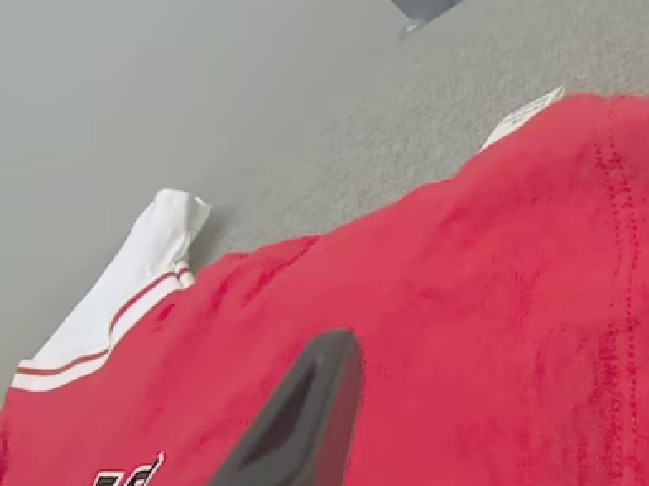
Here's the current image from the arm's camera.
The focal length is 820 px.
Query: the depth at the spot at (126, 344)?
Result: 40.7 cm.
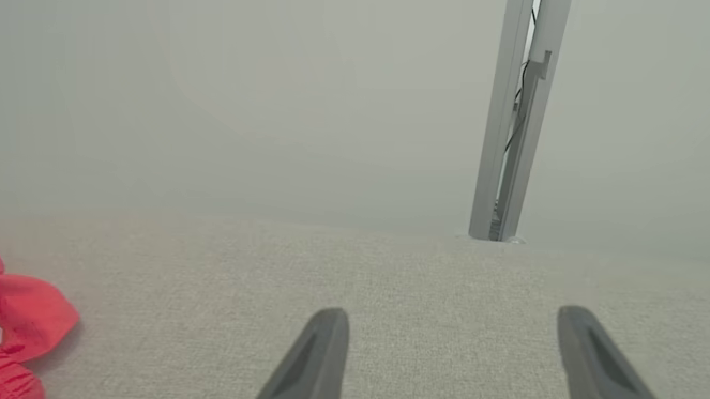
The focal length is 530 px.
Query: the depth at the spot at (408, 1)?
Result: 63.5 cm.
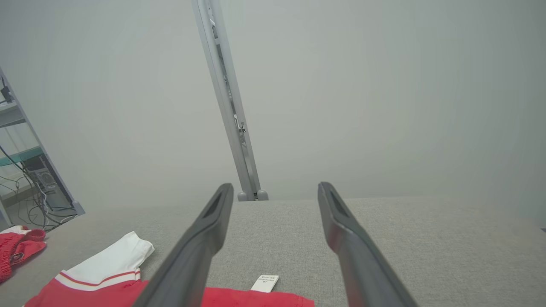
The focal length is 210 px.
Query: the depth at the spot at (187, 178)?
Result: 82.5 cm.
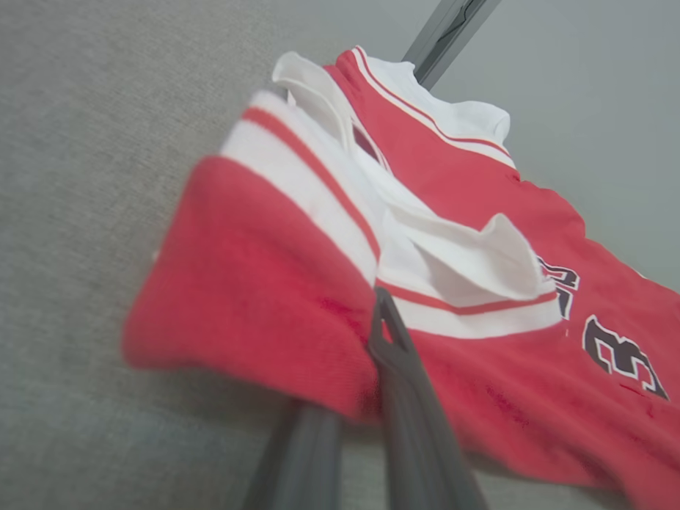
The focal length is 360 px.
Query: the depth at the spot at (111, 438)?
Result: 8.8 cm.
